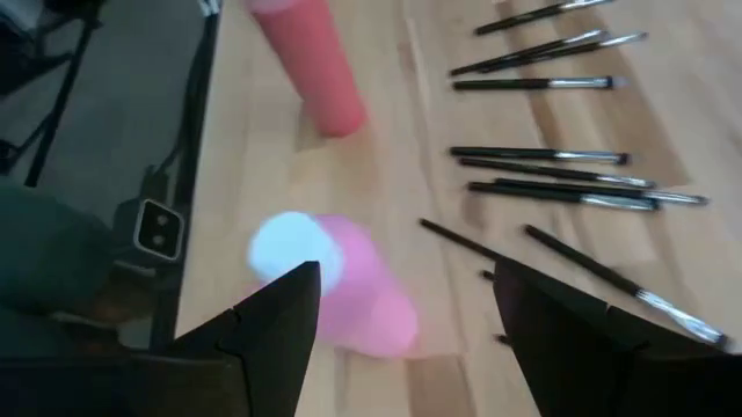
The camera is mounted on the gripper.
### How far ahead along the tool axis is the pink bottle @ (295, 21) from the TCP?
172 millimetres

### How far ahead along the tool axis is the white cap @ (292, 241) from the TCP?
36 millimetres

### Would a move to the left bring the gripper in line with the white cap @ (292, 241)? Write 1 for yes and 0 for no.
1

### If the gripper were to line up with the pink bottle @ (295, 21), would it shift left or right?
left

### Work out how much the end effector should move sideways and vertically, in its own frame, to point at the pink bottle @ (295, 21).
left by 65 millimetres, up by 85 millimetres

